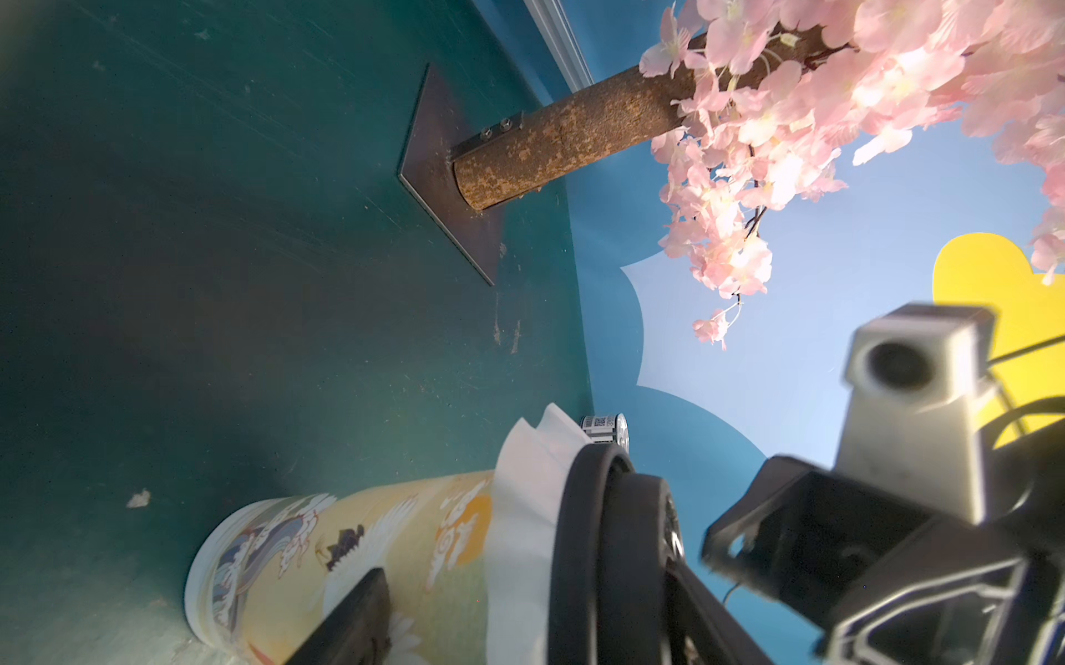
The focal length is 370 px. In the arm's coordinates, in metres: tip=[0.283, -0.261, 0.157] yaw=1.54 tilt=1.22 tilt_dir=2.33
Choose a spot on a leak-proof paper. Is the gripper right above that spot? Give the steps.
Leak-proof paper: pixel (522, 519)
Spot straight below the gripper: (276, 525)
Error right in the image ≈ -0.016 m, ignoring height (the point only appears right of the landing spot because of the viewpoint)
Error up in the image ≈ 0.012 m
Image right, in the arm's axes = (cos(yaw), sin(yaw)) = (cos(1.54), sin(1.54)) = (0.031, 1.000)
Image up, in the arm's axes = (-sin(yaw), cos(yaw)) = (-1.000, 0.031)
Move = error right · image right + error up · image up = -0.016 · (0.031, 1.000) + 0.012 · (-1.000, 0.031) = (-0.012, -0.016) m
Goal = tip + move = (0.283, -0.261) + (-0.012, -0.016) = (0.271, -0.277) m
Distance to move = √((-0.012)² + (-0.016)²) = 0.02000 m
Lined up (within 0.02 m)? 0.02000 ≥ 0.02, so no
